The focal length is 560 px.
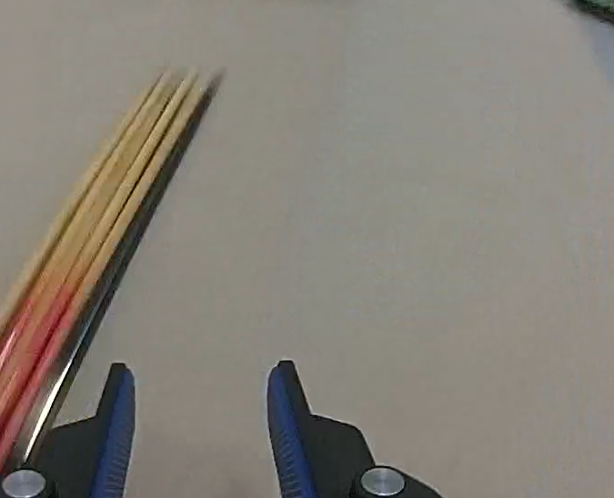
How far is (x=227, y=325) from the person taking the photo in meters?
0.193

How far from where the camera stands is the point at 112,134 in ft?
0.877

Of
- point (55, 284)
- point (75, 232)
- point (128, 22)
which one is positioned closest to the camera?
point (55, 284)

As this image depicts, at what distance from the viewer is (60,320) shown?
0.602ft

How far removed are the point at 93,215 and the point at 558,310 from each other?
19.4 cm

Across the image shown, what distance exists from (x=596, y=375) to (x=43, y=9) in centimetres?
46.0

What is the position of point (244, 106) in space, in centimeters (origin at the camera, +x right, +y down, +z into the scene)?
(-3.2, -7.6, 29.1)

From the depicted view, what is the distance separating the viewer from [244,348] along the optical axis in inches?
7.35

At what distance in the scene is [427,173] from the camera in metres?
0.260

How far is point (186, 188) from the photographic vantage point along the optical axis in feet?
0.795

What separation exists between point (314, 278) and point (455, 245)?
0.063 meters

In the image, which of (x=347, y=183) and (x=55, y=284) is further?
(x=347, y=183)

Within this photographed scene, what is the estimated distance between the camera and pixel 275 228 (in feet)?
0.747

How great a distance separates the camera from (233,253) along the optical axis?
0.710ft

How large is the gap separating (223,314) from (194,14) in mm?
273

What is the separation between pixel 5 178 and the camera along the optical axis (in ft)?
0.793

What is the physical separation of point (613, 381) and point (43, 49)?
388 millimetres

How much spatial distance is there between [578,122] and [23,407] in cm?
32.3

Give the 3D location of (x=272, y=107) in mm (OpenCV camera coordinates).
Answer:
(-17, -75, 292)

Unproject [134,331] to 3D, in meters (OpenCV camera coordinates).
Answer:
(-0.060, 0.029, 0.188)

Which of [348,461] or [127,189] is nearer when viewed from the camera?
[348,461]

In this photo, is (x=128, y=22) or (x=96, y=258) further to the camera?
(x=128, y=22)

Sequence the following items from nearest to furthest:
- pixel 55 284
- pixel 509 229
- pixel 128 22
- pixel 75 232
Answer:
1. pixel 55 284
2. pixel 75 232
3. pixel 509 229
4. pixel 128 22
